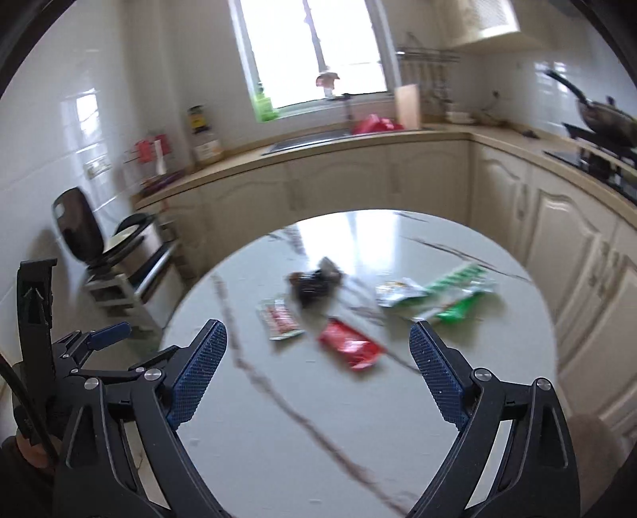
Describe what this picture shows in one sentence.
Two open black grippers with blue pads reach toward a round white marble-patterned table scattered with small wrappers and packets, in a kitchen with cream cabinets, a sink and a stove.
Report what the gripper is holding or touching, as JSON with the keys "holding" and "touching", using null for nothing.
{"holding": null, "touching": null}
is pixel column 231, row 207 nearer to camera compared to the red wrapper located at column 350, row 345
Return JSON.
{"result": false}
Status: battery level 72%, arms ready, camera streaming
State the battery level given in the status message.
72%
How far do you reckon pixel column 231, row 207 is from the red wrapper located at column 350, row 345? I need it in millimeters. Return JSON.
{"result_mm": 951}
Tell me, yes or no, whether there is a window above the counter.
Yes, there is.
